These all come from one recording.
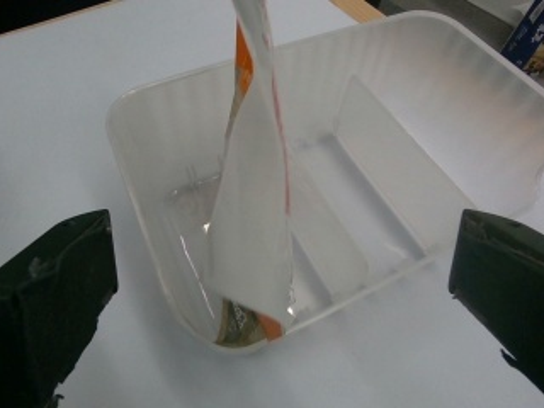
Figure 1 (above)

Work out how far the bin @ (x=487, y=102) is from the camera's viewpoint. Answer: 24.7 cm.
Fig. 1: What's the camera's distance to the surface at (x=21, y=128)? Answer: 29.3 cm.
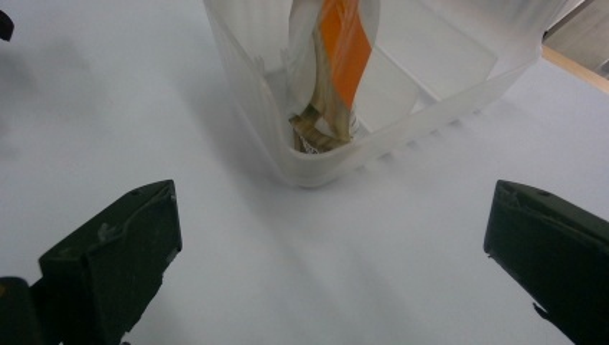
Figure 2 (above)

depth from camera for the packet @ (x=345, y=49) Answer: 12.8 cm.
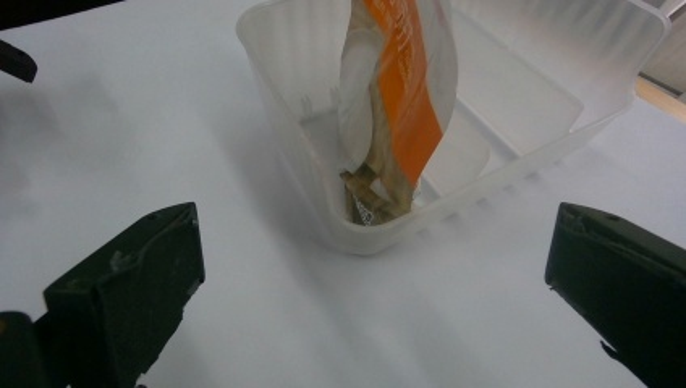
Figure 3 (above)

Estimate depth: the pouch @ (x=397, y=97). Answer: 14.6 cm.
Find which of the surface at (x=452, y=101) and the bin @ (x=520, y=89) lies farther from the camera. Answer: The bin @ (x=520, y=89).
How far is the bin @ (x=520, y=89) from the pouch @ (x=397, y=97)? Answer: 13.9 cm.
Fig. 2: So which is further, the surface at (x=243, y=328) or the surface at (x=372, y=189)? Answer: The surface at (x=372, y=189).
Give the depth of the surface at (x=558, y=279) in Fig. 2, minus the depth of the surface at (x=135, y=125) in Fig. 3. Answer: -20.5 cm.
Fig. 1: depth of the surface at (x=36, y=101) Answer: 30.9 cm.
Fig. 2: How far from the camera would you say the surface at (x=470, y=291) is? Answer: 18.7 cm.
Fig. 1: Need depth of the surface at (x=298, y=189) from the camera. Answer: 27.9 cm.
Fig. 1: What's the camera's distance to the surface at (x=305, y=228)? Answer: 26.1 cm.
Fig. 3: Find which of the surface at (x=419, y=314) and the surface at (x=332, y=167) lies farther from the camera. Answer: The surface at (x=332, y=167).
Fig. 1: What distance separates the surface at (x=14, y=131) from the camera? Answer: 29.0 cm.
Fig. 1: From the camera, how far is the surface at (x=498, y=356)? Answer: 22.8 cm.
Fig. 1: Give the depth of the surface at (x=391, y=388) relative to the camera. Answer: 21.4 cm.
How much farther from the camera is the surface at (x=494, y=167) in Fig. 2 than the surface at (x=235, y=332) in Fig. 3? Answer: 4.7 cm.
